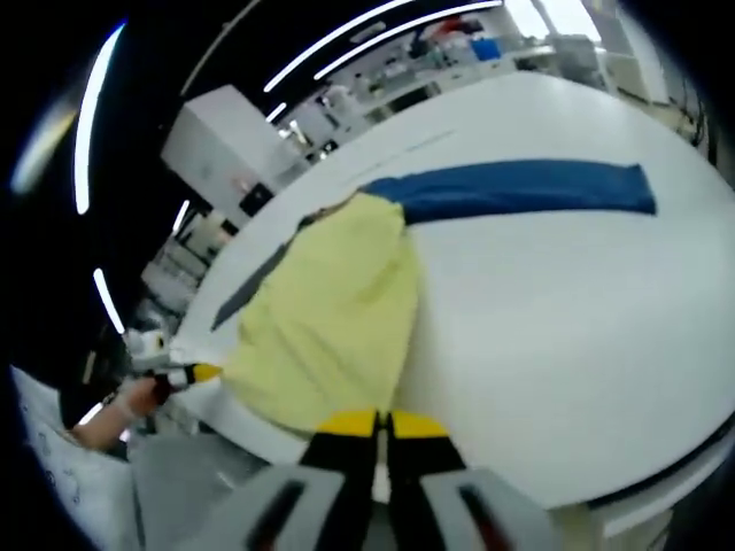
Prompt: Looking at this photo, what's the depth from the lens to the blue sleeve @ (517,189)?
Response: 0.21 meters.

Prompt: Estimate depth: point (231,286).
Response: 0.68 meters.

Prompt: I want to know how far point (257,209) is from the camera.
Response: 2.40 meters.

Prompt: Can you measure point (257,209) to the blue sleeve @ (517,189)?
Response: 2.81 meters.

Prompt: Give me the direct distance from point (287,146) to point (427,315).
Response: 2.92 meters.

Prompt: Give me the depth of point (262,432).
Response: 0.24 meters.

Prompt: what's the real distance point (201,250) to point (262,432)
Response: 6.06 meters.

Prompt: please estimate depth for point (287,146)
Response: 2.26 meters.

